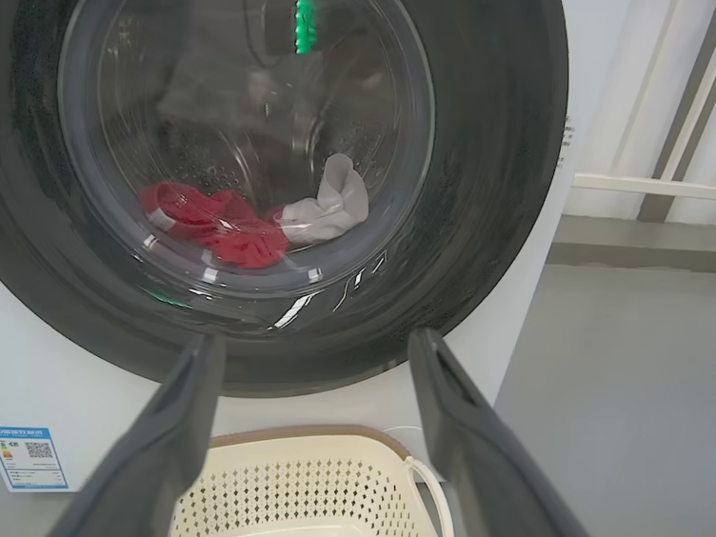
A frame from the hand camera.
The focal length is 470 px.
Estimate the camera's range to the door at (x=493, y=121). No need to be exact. 34 cm or so.
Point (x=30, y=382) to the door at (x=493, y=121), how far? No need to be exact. They're about 47 cm apart.
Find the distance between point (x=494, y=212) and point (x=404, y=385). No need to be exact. About 22 cm.
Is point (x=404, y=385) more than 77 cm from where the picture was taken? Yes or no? no
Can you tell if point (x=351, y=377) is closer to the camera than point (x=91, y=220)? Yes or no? no
